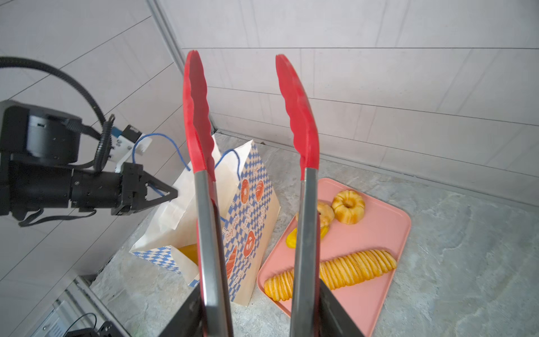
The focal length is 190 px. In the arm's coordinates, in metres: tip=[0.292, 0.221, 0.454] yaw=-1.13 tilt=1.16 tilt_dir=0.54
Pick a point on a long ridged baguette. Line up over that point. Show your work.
Long ridged baguette: at (349, 267)
Where the gripper would land: (304, 332)
Gap right in the picture ≈ 0.124 m
Gap up in the picture ≈ 0.114 m
Picture right, in the arm's axes = (cos(yaw), sin(yaw)) = (cos(-1.13), sin(-1.13)) = (0.427, -0.904)
Picture up, in the arm's axes = (-sin(yaw), cos(yaw)) = (0.904, 0.427)
Move = gap right * picture right + gap up * picture up = 0.124 * (0.427, -0.904) + 0.114 * (0.904, 0.427) = (0.156, -0.063) m
Target = tip + move = (0.292, 0.221) + (0.156, -0.063) = (0.448, 0.158) m
Length of the move = sqrt(0.156^2 + (-0.063)^2) = 0.168 m
Lined up before the move (within 0.02 m)? 0.168 >= 0.02, so no
